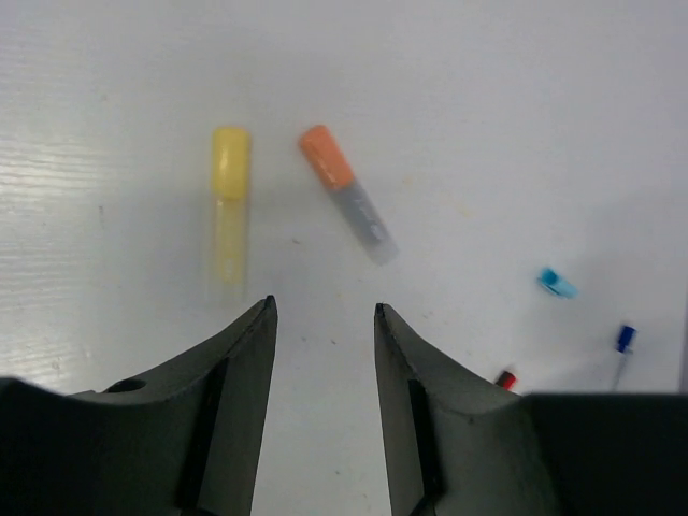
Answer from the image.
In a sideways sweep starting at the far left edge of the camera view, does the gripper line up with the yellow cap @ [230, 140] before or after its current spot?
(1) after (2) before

2

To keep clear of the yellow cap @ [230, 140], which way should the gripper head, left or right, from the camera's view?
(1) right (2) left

1

